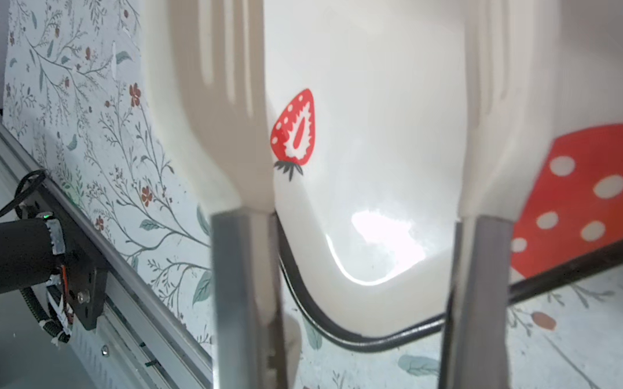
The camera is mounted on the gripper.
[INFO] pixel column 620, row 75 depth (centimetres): 11.0
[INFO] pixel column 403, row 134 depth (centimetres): 16.6
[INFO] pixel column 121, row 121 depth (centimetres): 35.1
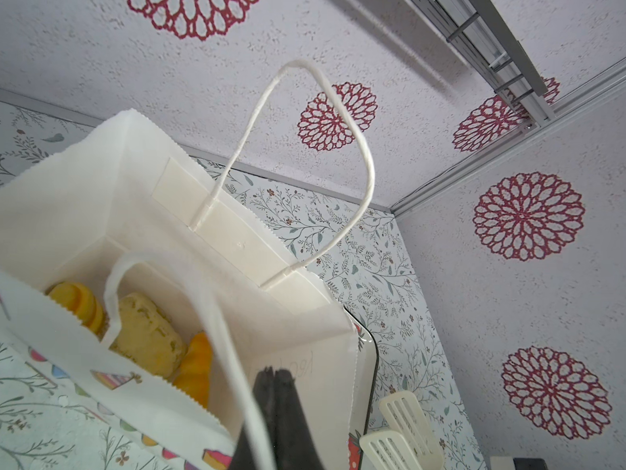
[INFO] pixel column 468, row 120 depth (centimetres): 70.2
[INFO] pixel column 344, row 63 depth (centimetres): 48.0
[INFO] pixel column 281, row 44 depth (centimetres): 41.8
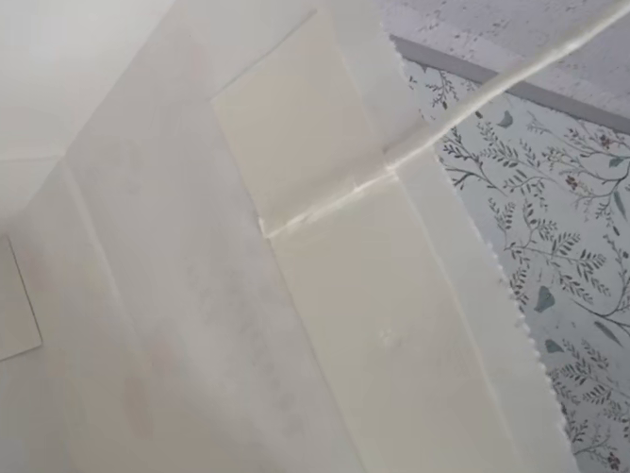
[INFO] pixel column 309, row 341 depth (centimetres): 20.0
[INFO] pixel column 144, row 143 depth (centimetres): 21.0
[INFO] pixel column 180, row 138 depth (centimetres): 20.3
